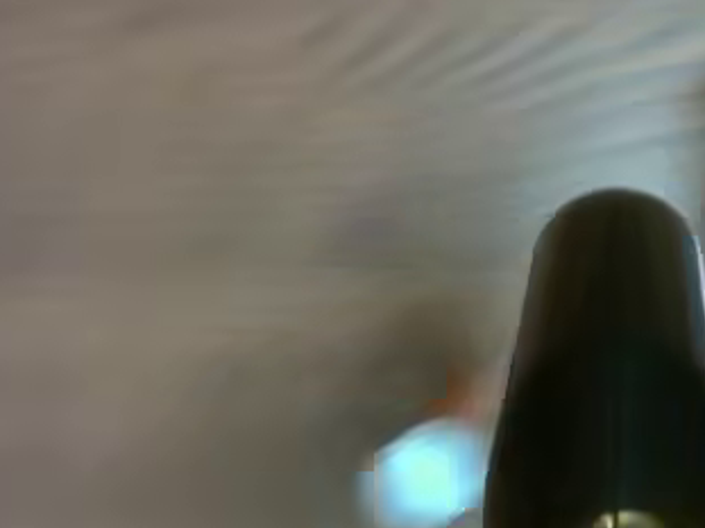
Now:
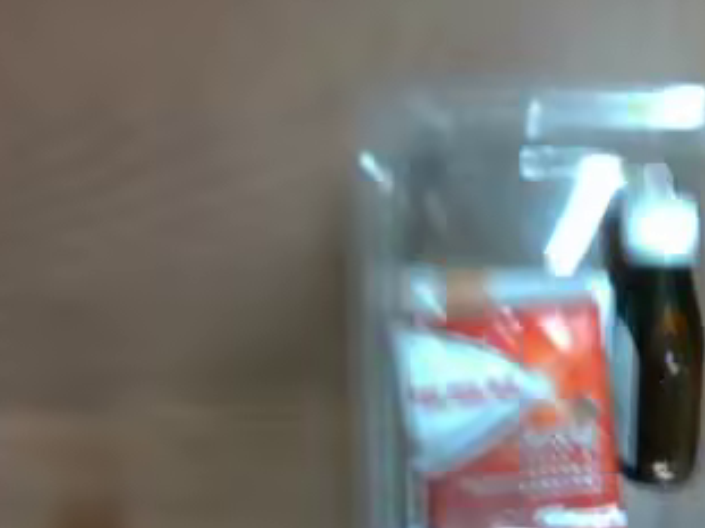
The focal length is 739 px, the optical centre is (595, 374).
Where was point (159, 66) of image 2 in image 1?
[557, 7]
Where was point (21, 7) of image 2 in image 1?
out of view
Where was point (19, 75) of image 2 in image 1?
[455, 13]
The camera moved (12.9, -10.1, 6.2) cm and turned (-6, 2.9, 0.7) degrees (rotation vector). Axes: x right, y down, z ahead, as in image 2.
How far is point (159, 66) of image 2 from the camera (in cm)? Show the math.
Same point in image 1: (557, 7)
Lens distortion: small
Corrected for the turn = (557, 7) rotated by (6, -2.9, -0.7) degrees = (511, -96)
Shift in x = 511 − 159 = 352 px
Pixels from centre = 511 − 595 = -84 px
Depth = (focal length × move right − pixels from centre × move ahead) ÷ shift = (739 × 12.9 − (-84) × 6.2) ÷ 352 = (9533.1 − (-520.8)) ÷ 352 = 10053.9 ÷ 352 = 28.6 cm
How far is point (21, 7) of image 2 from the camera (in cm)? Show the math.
Same point in image 1: out of view, so can't triangulate
Estimated depth ≈ 27.0 cm
